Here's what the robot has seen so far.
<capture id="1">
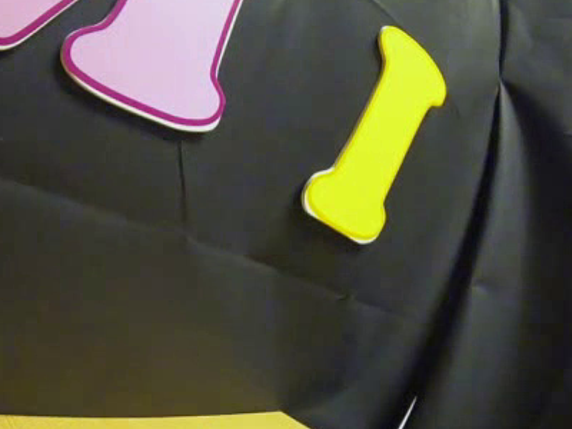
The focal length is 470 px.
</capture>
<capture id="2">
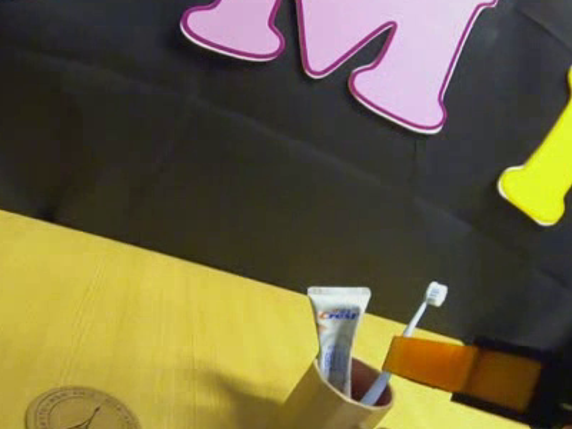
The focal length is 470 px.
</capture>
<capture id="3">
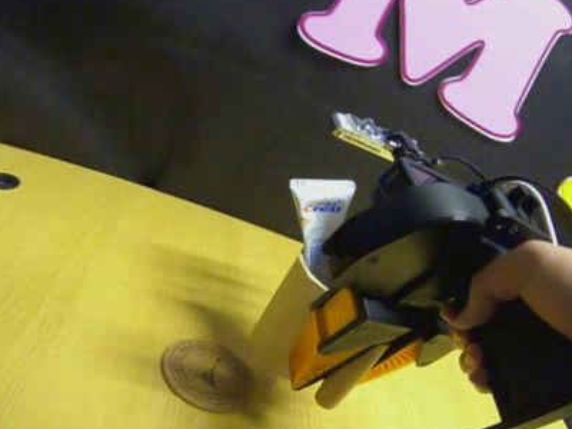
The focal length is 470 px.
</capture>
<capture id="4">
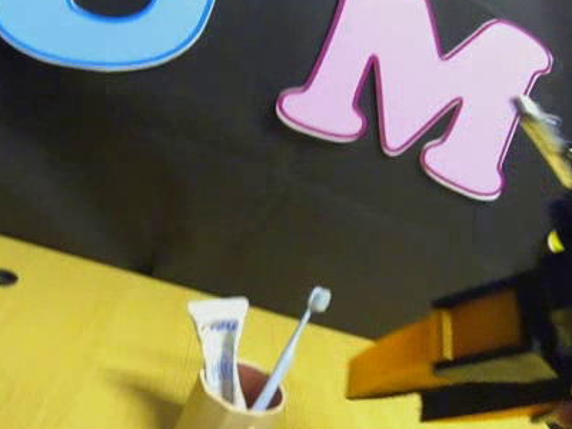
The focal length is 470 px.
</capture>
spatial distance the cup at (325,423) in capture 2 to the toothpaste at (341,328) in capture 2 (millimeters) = 81
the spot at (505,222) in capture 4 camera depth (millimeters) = 667
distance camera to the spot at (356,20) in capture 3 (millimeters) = 545
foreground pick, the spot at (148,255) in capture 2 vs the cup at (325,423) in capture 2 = cup at (325,423) in capture 2
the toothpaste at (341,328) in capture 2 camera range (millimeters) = 331
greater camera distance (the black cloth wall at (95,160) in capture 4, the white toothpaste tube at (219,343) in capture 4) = black cloth wall
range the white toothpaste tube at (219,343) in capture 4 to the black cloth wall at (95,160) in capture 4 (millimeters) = 390
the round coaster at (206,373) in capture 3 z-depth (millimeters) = 365
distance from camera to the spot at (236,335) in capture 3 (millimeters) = 439
